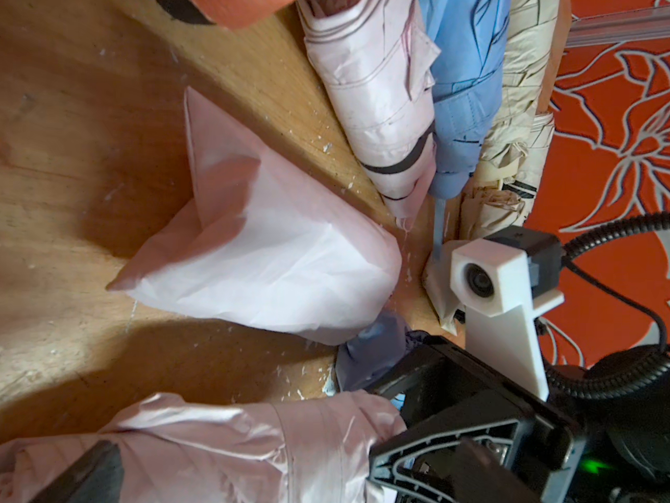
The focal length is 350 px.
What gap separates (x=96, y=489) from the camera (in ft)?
0.252

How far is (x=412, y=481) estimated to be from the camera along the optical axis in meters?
0.195

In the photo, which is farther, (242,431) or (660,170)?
(660,170)

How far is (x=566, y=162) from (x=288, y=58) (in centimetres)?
76.9

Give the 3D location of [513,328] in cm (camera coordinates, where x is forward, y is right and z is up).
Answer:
(21.0, 9.7, -4.0)

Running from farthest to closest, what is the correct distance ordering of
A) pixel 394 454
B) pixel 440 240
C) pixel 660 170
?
pixel 660 170
pixel 440 240
pixel 394 454

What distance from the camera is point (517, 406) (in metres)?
0.205

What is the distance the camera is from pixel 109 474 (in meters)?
0.083

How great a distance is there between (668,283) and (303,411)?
76.5 cm

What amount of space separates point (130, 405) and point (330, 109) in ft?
0.564

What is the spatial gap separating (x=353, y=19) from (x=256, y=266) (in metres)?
0.099

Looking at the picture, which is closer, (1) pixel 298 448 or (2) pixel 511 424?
(1) pixel 298 448

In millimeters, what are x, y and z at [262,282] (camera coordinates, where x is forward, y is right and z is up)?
(130, -28, -11)

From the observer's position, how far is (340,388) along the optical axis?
0.265 meters

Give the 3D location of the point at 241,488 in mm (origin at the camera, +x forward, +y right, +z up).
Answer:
(127, -36, -84)

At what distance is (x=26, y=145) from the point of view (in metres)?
0.093

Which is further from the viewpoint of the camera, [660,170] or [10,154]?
[660,170]

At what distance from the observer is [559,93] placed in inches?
31.12

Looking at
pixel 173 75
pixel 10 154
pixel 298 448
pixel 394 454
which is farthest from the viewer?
pixel 394 454

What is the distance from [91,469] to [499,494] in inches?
3.66

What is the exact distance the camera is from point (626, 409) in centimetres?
23.5

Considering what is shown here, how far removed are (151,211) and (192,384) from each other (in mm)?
83

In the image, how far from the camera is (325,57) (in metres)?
0.153
